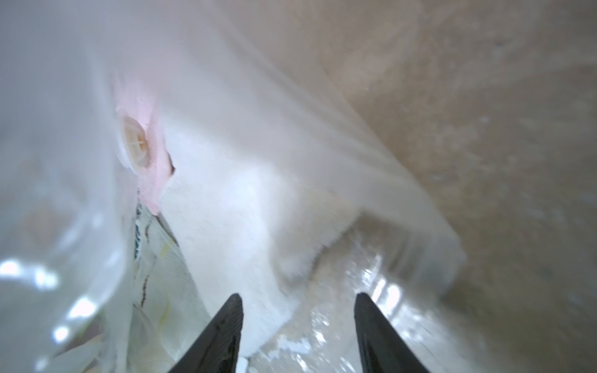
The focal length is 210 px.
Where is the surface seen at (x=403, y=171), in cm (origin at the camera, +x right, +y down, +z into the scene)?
(5.1, -0.7, 10.1)

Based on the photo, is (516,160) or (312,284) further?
(312,284)

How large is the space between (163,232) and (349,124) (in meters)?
0.219

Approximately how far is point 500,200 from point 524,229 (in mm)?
12

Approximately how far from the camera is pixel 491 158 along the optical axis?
0.266ft

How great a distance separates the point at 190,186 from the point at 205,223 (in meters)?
0.035

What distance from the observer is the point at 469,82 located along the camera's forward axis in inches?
3.29

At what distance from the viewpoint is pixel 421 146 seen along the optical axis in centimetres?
9.6

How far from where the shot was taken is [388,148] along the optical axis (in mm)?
105

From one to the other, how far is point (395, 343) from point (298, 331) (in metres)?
0.109

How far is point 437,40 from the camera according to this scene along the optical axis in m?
0.089

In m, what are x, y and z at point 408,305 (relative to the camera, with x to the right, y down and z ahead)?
(0.056, 0.056, 0.105)

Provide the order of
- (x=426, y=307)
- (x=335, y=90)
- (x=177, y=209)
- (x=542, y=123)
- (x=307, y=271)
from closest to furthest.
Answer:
(x=542, y=123)
(x=426, y=307)
(x=335, y=90)
(x=307, y=271)
(x=177, y=209)

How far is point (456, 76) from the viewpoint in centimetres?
8.6

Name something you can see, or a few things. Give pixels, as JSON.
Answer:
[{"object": "white folded towel", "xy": [232, 225]}, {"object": "round valve disc", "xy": [134, 145]}]

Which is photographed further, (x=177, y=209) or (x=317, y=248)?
(x=177, y=209)

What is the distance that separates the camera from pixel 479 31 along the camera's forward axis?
81 mm

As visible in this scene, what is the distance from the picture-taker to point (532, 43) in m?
0.072
